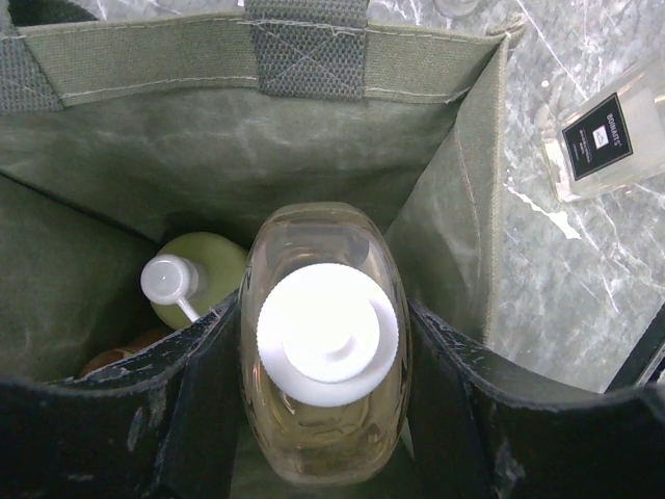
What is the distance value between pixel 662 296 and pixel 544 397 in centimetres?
44.9

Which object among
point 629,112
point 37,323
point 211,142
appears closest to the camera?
point 211,142

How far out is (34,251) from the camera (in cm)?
21.4

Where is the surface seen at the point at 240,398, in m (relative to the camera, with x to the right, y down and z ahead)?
(-0.027, 0.044, 0.122)

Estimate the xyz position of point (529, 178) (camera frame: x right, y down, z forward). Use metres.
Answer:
(0.204, -0.076, 0.416)

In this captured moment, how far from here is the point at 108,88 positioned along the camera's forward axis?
14.9cm

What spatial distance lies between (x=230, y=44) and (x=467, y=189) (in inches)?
3.74

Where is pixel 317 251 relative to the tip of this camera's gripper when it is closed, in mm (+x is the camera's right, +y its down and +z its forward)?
(-5, -19, -27)

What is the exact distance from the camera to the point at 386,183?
22.7cm

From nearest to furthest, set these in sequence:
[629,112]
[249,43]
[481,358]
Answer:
1. [481,358]
2. [249,43]
3. [629,112]

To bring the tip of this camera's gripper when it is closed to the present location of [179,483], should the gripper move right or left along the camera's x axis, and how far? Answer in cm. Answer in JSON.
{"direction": "left", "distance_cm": 3.0}

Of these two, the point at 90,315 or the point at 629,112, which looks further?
the point at 629,112

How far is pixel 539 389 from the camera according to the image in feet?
0.236

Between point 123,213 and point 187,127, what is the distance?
0.148 metres

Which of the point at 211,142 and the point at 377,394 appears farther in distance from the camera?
the point at 211,142

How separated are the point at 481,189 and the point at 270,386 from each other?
8.6cm

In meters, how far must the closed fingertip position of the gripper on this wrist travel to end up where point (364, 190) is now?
0.108

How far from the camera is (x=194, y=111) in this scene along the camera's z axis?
165 millimetres

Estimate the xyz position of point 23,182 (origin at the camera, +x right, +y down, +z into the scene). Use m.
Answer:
(-0.169, -0.038, 0.221)

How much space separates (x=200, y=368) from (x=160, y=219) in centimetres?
25.8

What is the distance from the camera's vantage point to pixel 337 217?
13.1cm

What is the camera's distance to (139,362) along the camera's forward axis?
0.086 metres

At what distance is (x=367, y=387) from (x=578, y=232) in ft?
1.300

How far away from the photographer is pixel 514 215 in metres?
0.413

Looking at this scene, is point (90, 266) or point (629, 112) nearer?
point (90, 266)

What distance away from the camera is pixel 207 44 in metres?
0.138

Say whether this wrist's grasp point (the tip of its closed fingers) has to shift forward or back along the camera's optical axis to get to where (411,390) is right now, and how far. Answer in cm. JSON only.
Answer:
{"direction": "back", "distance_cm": 2.4}
